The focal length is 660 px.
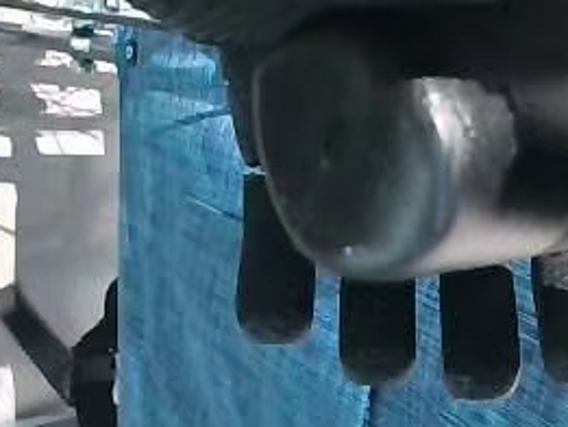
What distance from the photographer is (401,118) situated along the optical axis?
0.211 ft

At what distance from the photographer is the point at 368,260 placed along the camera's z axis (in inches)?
2.71

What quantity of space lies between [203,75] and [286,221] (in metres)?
0.33

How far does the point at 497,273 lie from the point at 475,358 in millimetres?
20

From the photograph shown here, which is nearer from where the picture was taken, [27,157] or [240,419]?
[240,419]

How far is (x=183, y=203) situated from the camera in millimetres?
403

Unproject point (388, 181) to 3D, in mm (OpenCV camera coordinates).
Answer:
(10, -3, 65)

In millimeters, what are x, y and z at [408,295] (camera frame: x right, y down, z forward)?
(28, 18, 144)

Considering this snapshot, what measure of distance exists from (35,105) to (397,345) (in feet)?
2.44

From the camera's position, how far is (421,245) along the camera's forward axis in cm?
6.5

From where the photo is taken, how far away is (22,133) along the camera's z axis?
80.5 cm

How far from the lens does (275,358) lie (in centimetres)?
33.0

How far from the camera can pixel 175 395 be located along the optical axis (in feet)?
1.37

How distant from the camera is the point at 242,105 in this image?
89 millimetres

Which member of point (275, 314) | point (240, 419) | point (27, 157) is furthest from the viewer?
point (27, 157)

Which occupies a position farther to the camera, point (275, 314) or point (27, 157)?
point (27, 157)

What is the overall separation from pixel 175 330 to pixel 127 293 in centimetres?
6.5

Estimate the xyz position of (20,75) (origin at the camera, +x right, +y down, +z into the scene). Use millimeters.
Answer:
(-274, -146, 797)

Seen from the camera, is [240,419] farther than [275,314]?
Yes

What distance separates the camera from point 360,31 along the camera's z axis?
6.7cm

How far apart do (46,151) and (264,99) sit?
0.79 meters

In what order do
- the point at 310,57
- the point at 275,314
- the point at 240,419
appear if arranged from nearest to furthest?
the point at 310,57 → the point at 275,314 → the point at 240,419

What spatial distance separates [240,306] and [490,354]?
0.06 metres
